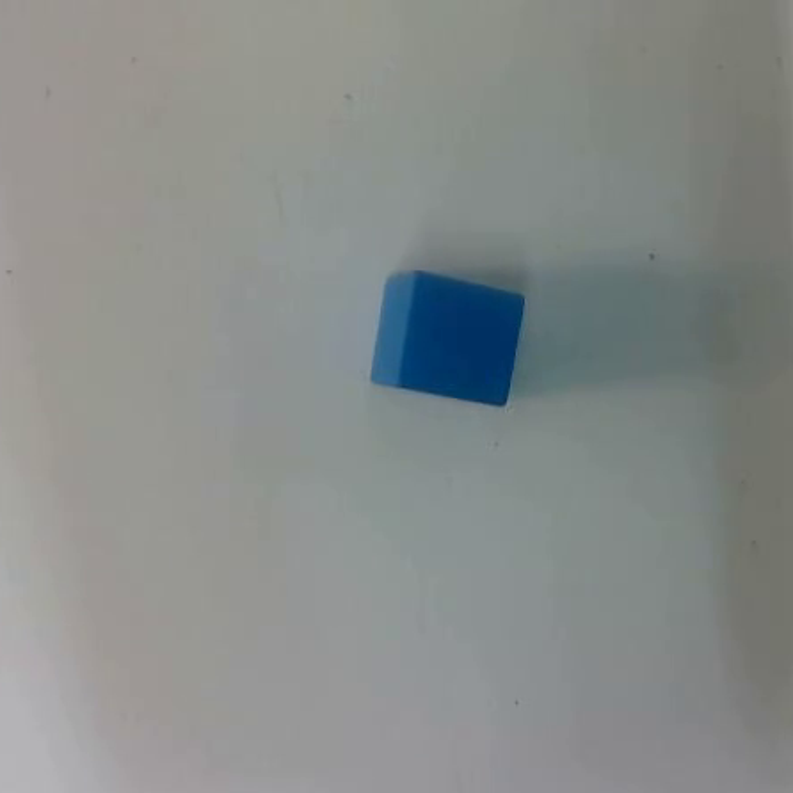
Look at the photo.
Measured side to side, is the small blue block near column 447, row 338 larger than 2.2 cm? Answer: Yes
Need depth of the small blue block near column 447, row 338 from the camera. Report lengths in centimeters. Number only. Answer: 26.7
